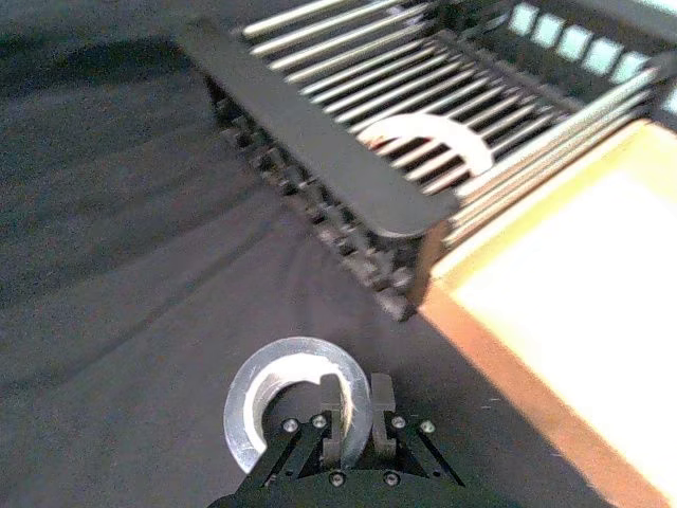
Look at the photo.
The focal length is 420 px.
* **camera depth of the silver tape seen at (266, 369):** 18.6 centimetres.
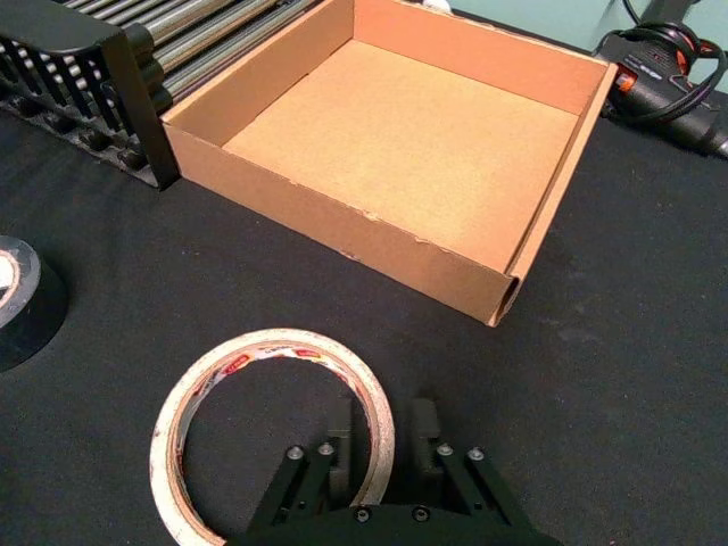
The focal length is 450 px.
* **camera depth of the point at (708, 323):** 21.8 centimetres.
